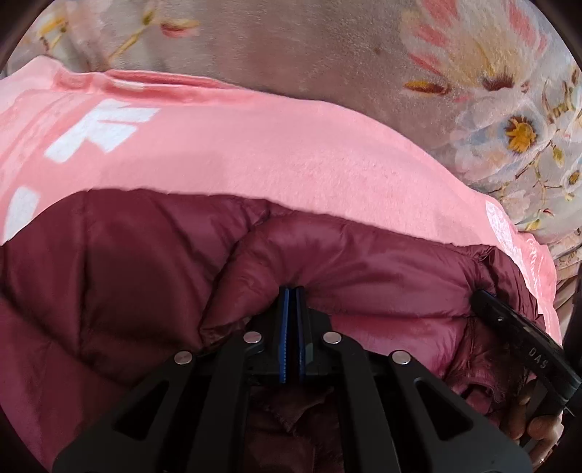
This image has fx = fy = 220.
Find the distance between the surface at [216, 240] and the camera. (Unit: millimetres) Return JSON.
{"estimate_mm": 106}
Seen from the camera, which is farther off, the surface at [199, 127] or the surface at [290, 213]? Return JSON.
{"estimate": "surface at [199, 127]"}
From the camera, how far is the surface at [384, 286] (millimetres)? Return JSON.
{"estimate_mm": 123}
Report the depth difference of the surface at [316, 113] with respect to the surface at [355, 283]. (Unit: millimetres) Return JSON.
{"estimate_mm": 75}
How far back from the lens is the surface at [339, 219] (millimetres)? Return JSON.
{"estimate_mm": 132}
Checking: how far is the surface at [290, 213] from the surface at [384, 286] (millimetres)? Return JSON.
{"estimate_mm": 71}
